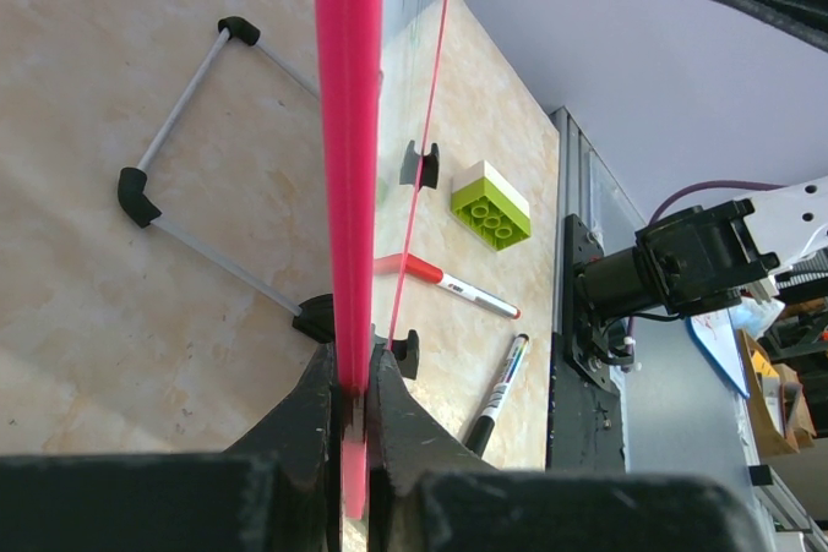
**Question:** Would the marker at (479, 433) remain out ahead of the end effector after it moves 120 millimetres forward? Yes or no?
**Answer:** no

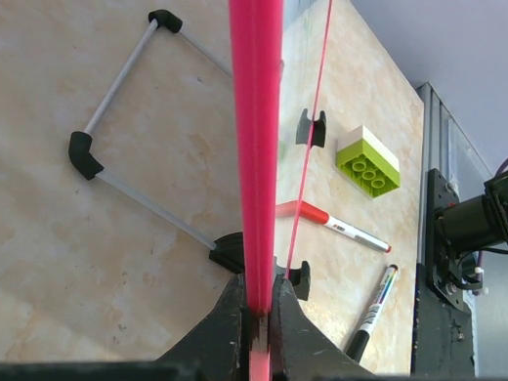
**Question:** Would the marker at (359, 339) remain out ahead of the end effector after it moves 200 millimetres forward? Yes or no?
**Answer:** no

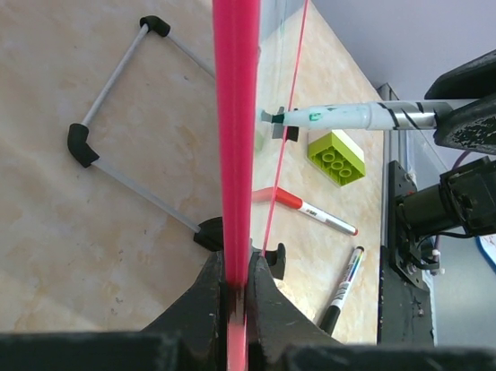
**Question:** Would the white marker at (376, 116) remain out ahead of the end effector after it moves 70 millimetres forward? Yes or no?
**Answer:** no

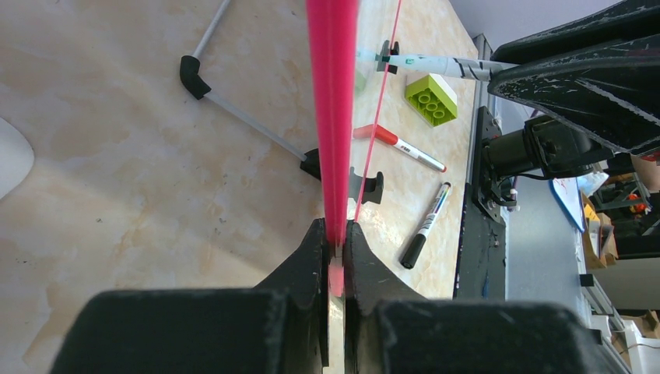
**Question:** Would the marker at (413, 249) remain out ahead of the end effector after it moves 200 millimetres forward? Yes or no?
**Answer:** no

